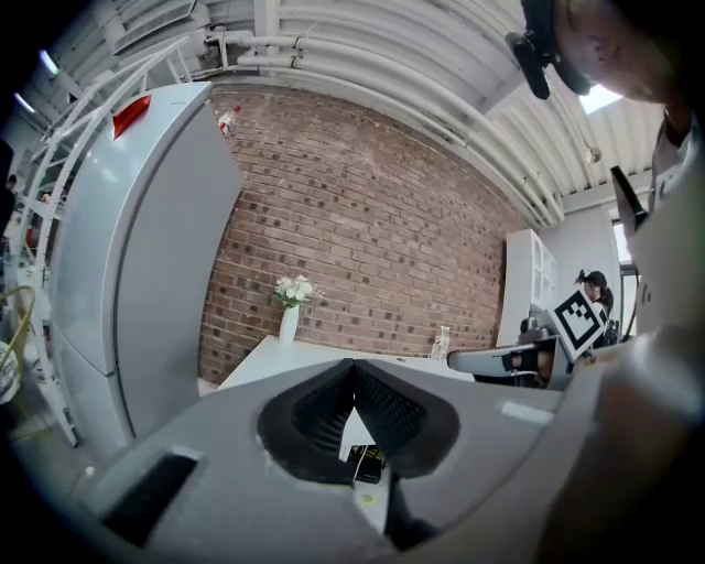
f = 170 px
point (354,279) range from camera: 91.8 cm
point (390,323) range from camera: 96.3 cm
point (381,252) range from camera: 96.9 cm
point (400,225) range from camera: 101.2 cm
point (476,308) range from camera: 116.8 cm
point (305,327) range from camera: 83.9 cm
